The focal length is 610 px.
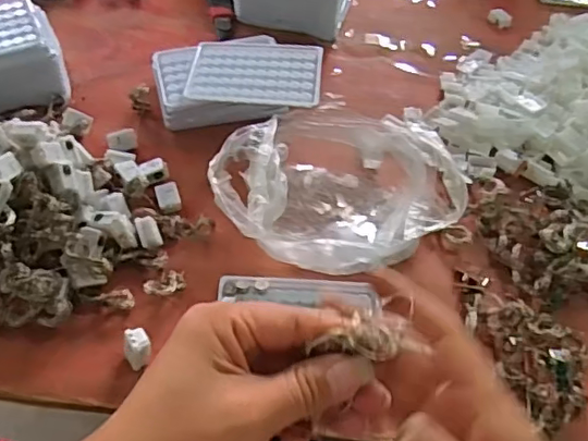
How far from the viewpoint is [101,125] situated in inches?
24.21

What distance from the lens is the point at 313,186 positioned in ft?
1.922

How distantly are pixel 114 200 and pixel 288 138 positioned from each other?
6.71 inches

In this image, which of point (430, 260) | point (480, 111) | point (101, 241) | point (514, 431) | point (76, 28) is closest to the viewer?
point (514, 431)

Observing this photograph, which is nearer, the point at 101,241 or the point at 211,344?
the point at 211,344

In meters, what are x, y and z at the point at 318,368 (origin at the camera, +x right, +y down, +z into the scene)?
(0.010, 0.064, 0.269)

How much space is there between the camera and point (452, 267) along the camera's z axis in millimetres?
544

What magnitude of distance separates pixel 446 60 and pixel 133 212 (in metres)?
0.420

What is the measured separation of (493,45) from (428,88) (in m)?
0.131

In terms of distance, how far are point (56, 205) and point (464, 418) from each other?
0.335 meters

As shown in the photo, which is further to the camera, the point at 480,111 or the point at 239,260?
the point at 480,111

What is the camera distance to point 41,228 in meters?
0.468

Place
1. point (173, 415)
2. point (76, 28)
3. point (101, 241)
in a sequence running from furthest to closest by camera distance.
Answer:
point (76, 28), point (101, 241), point (173, 415)

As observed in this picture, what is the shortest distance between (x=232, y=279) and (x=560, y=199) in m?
0.310

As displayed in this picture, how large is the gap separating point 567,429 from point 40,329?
1.287ft

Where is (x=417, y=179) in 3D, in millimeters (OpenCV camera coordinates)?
(111, -38, 553)

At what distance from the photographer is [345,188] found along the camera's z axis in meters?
0.589

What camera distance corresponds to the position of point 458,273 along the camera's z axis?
0.529 metres

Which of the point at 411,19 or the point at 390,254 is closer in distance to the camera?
the point at 390,254

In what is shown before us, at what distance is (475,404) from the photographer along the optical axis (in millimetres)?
283

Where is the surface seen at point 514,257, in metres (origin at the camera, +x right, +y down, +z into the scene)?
(0.187, 0.031, 0.532)

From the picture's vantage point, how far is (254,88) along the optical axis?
23.17 inches

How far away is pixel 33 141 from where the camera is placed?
0.481m
